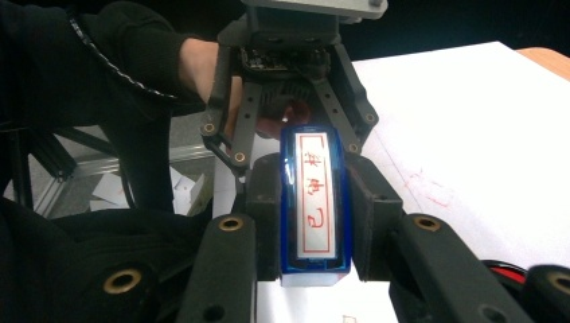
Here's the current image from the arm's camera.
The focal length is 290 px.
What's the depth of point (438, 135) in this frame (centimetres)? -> About 35.1 centimetres
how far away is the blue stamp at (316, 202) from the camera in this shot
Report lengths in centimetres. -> About 8.5 centimetres
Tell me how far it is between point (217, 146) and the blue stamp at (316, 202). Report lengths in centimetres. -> About 9.3 centimetres
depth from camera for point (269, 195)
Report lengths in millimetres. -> About 78 millimetres
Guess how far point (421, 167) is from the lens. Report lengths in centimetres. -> About 31.6 centimetres
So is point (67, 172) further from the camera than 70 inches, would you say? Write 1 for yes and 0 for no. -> 0
